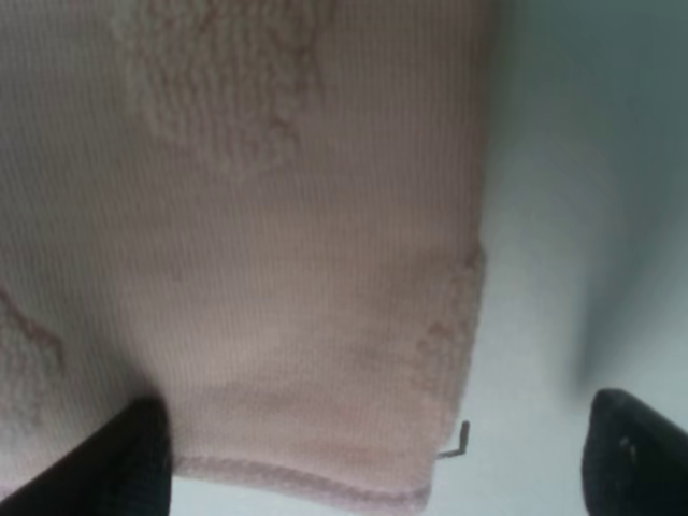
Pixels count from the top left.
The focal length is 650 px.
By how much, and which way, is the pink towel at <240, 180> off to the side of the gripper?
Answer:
Left: 2.0 centimeters
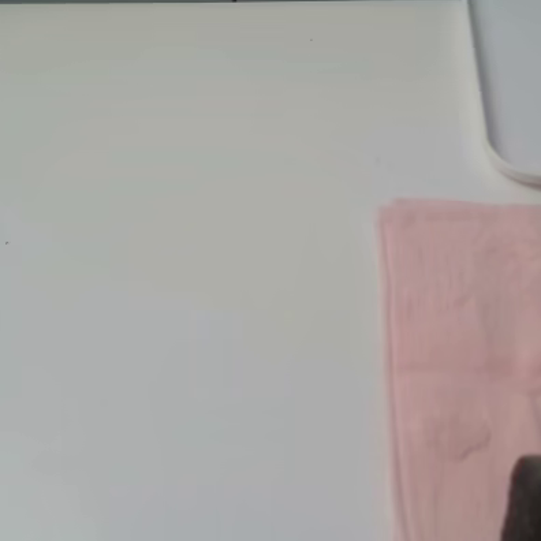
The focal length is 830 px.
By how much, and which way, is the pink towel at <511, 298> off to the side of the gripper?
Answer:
Right: 17.0 centimeters
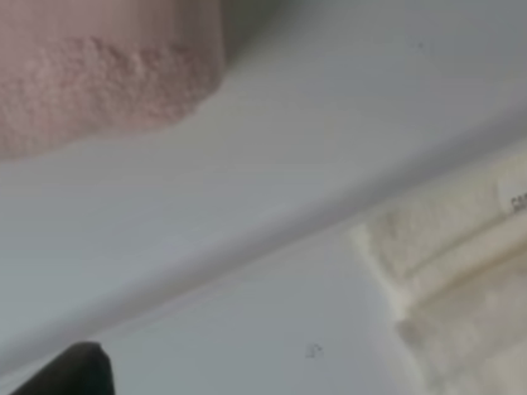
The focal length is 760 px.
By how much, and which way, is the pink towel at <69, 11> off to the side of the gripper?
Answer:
Left: 5.4 centimeters
